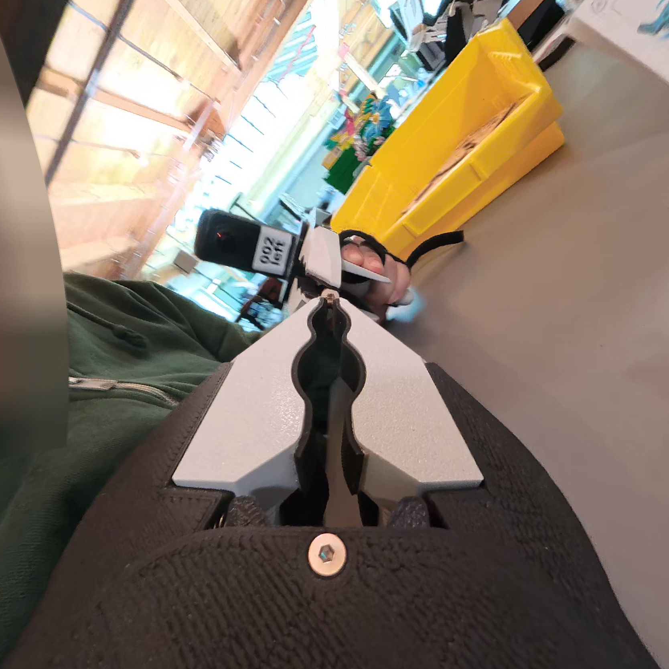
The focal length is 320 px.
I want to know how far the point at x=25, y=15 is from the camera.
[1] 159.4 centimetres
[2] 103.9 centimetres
[1] 159.4 centimetres
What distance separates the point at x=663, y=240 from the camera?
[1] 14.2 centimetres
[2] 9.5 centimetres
[1] 14.2 centimetres
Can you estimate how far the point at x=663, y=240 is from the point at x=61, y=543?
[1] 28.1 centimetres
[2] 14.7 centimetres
[1] 28.1 centimetres
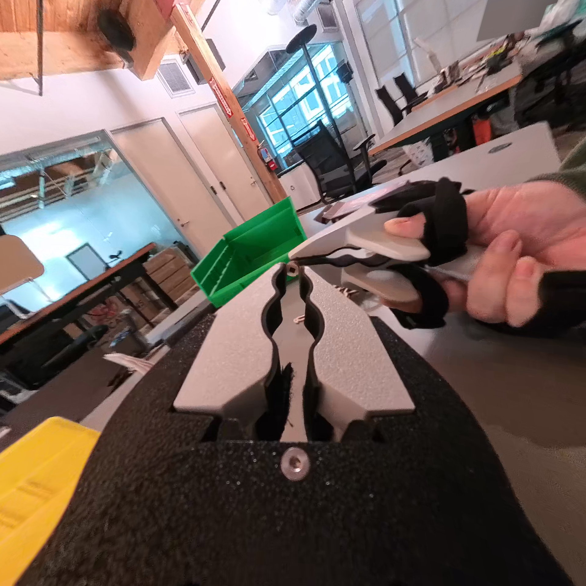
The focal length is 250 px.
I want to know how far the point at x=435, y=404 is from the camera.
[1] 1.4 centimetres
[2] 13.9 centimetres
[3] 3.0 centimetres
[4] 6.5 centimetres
[4] 6.5 centimetres
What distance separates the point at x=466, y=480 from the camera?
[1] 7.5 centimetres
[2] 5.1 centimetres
[2] 5.1 centimetres
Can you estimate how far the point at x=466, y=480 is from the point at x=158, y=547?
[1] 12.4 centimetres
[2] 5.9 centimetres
[2] 5.9 centimetres
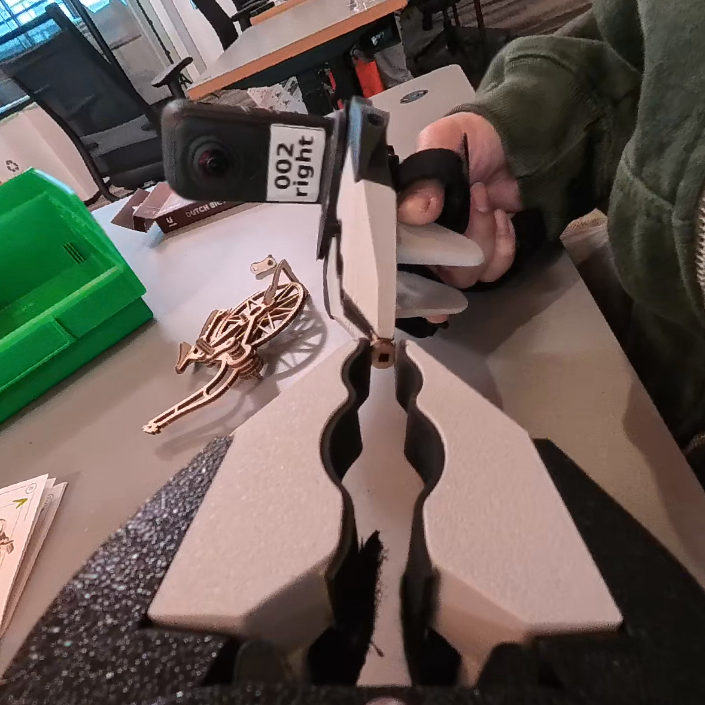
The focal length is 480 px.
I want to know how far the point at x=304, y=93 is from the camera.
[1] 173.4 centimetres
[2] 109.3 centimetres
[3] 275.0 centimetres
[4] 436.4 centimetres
[1] 173.4 centimetres
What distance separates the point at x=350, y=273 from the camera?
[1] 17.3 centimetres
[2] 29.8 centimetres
[1] 17.3 centimetres
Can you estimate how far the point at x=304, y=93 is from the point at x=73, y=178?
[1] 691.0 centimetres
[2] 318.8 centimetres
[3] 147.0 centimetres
[2] 318.8 centimetres
